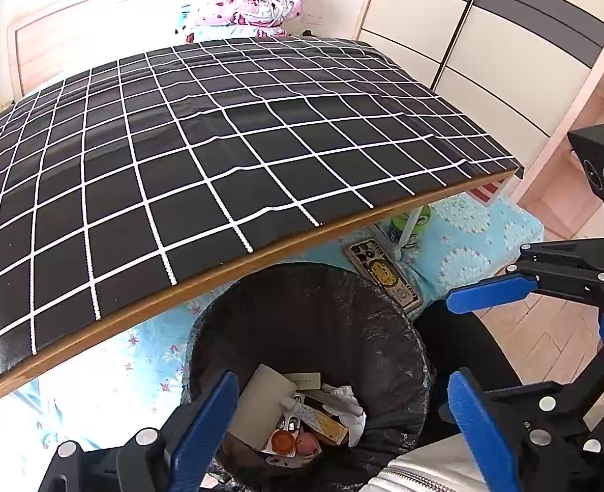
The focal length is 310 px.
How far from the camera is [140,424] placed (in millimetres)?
316

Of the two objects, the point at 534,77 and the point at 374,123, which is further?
the point at 534,77

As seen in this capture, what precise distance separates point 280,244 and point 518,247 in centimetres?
77.1

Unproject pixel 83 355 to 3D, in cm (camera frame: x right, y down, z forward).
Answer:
(-32.3, 13.8, 35.1)

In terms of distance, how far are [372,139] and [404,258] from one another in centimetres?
33.7

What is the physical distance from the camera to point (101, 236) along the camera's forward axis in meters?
0.17

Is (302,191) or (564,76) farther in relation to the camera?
(564,76)

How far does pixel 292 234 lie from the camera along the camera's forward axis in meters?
0.19

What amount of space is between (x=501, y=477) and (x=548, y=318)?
5.276ft

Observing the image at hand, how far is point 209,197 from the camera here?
208 millimetres

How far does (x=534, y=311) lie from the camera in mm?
1161

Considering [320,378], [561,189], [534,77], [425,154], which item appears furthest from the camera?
[561,189]

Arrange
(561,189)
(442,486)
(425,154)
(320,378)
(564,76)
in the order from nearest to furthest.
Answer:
1. (442,486)
2. (425,154)
3. (320,378)
4. (564,76)
5. (561,189)

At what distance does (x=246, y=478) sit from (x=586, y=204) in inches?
85.75

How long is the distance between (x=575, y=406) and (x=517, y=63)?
1.88 meters

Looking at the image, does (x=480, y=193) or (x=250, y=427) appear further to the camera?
(x=480, y=193)

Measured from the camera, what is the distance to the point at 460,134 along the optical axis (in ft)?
1.18

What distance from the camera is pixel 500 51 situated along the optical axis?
1.25 metres

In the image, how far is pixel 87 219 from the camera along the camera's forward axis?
0.599 feet

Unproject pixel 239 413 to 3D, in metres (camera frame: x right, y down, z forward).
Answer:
(-0.078, 0.189, 0.320)

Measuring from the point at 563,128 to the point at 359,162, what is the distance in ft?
5.14

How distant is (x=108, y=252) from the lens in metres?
0.17

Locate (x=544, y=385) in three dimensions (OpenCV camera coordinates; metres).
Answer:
(0.090, 0.050, 0.082)
